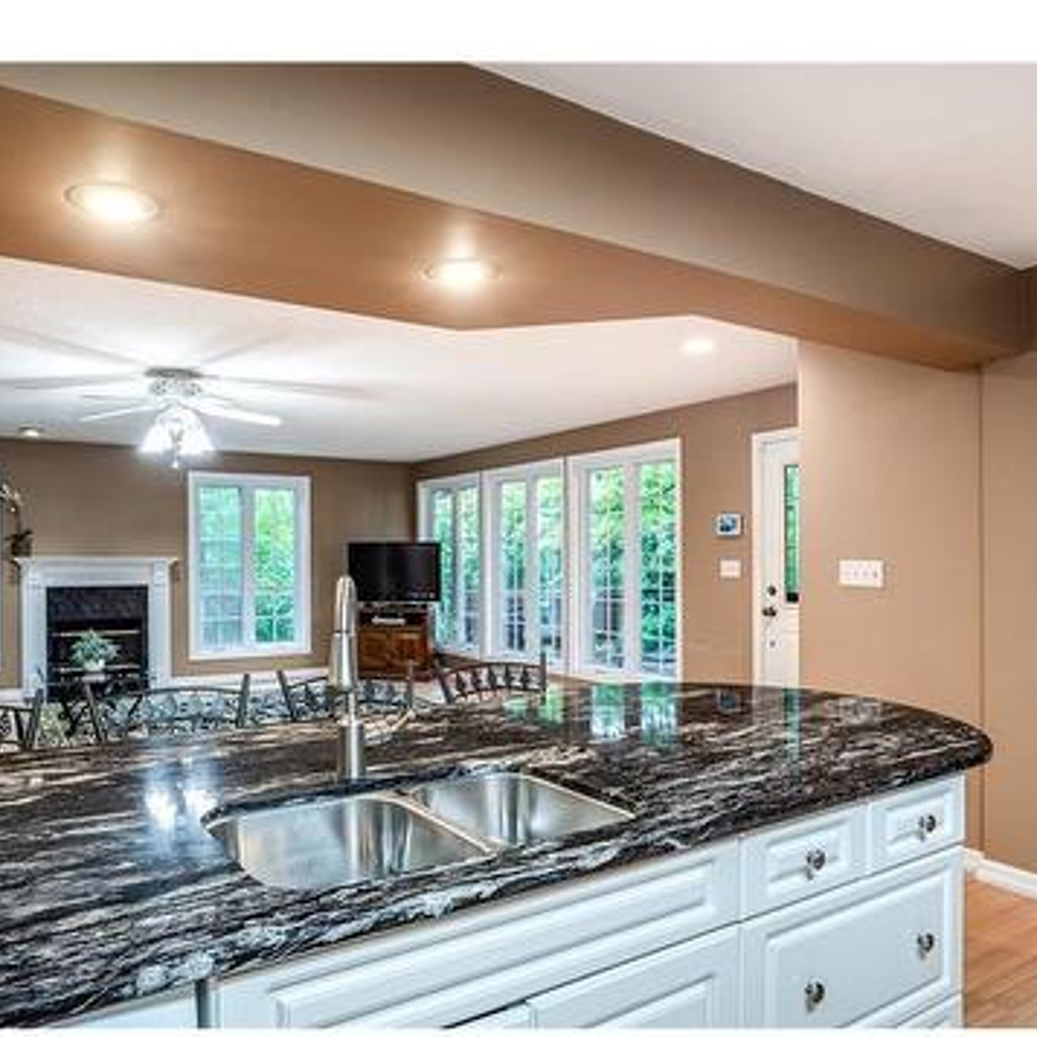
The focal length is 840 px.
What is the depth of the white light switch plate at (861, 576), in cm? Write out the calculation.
Opposite edges: (838, 573), (885, 574)
Physical size: about 21.0 cm
Size in pixels = sqrt((885 - 838)^2 + (574 - 573)^2) = 47 px
Distance from the camera = focal length * physical size / size in pixels = 840 * 21.0 / 47 = 375.3 cm
